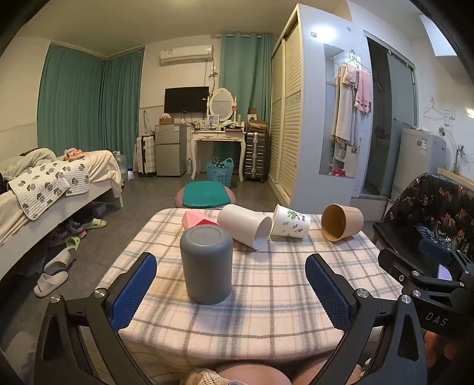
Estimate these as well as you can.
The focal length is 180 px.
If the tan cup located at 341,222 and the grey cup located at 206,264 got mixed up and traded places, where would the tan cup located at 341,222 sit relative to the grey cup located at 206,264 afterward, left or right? Left
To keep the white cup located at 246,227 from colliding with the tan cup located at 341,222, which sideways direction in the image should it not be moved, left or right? Right
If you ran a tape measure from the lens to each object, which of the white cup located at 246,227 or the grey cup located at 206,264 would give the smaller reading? The grey cup
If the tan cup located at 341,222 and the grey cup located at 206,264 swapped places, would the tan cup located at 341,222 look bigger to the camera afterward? Yes
